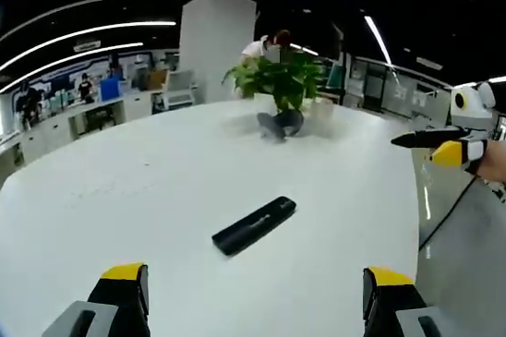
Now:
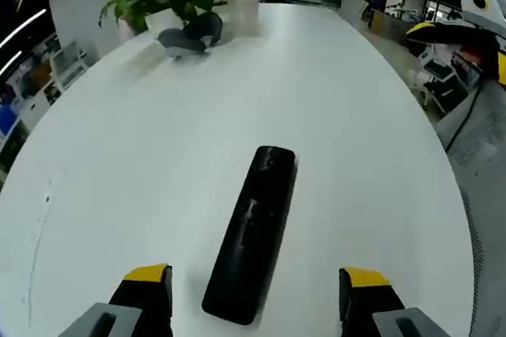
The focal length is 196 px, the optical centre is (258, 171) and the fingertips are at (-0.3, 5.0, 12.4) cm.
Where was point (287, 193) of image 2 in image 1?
[280, 221]
